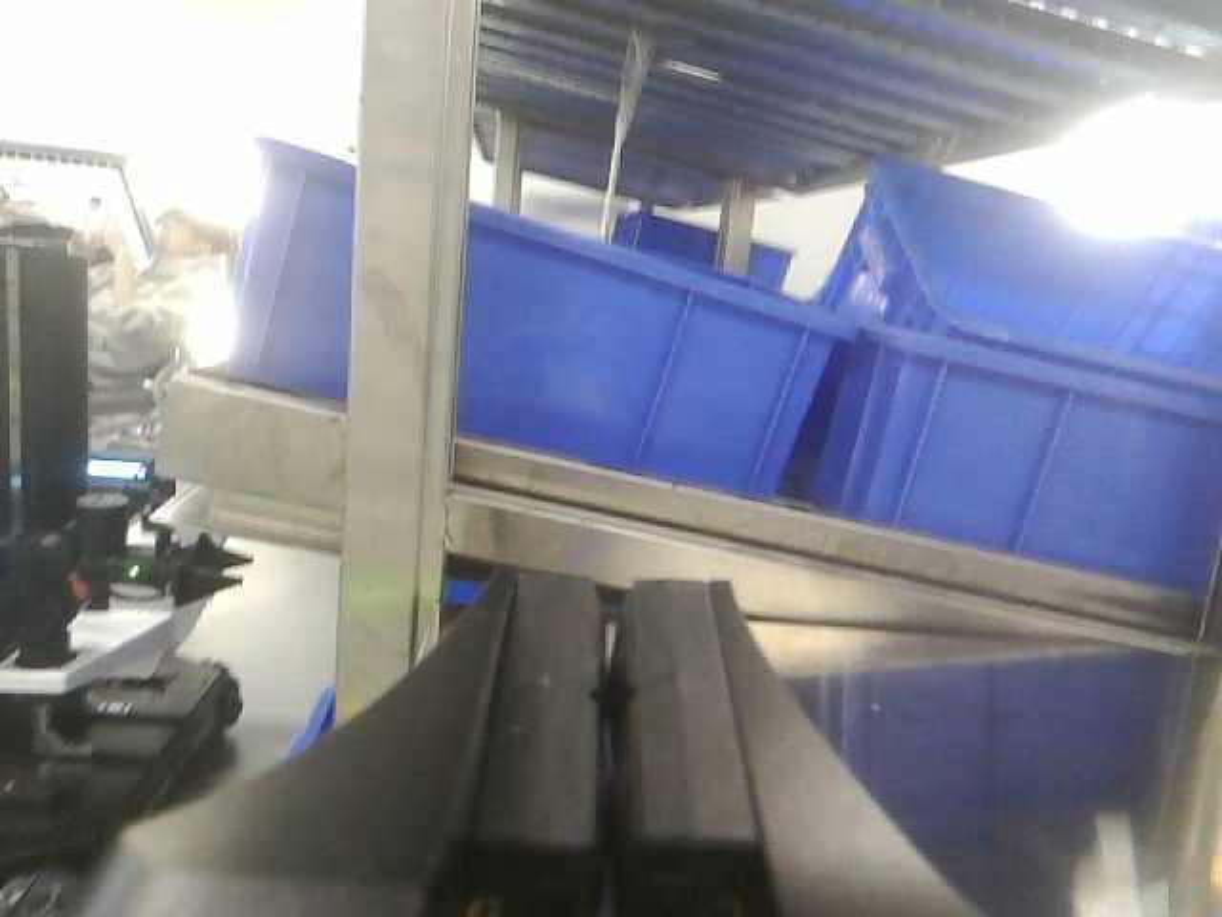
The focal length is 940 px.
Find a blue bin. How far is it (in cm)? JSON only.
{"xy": [961, 440], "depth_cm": 69.8}
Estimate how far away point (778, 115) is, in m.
1.020
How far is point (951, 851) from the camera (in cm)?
40.0
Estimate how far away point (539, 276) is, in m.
0.685
